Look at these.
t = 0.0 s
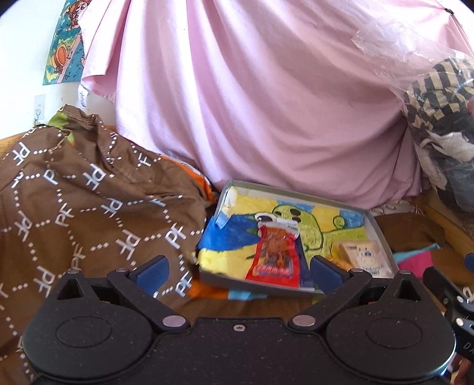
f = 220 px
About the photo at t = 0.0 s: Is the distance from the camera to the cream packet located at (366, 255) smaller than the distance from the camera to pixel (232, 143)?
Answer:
Yes
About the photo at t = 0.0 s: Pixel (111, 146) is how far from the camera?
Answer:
Approximately 0.310 m.
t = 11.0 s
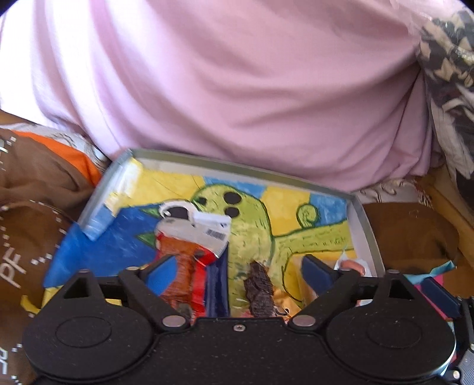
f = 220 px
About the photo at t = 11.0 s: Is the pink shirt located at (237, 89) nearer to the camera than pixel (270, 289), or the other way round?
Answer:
pixel (270, 289)
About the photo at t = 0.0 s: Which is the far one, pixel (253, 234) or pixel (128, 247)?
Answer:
Looks like pixel (253, 234).
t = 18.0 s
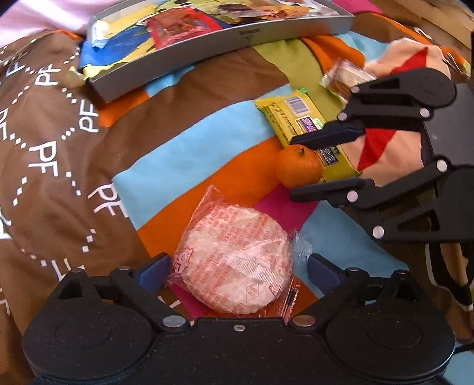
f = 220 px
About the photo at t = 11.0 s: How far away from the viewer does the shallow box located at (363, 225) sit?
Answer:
Close to 0.282 m.
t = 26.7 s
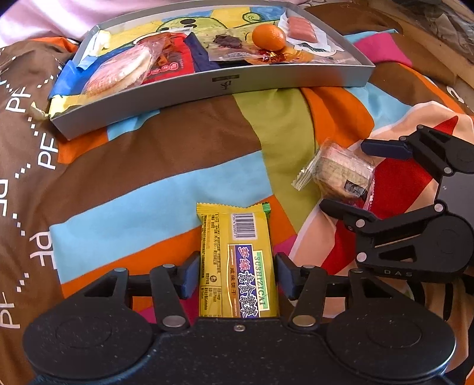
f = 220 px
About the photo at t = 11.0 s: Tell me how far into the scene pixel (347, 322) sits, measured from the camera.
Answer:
Around 0.053 m.
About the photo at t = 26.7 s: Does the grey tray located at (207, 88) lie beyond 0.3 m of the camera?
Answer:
No
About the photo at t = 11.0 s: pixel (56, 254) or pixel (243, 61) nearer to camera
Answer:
That's pixel (56, 254).
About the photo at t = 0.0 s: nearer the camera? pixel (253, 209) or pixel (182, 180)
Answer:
Pixel (182, 180) is nearer.
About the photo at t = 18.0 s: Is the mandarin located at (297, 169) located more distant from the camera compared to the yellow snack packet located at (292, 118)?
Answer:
No
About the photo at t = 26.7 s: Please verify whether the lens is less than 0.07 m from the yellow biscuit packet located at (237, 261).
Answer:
No
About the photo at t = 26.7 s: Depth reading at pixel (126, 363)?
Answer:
0.037 m from the camera.
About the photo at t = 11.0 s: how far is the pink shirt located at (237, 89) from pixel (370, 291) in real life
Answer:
They're about 0.274 m apart.
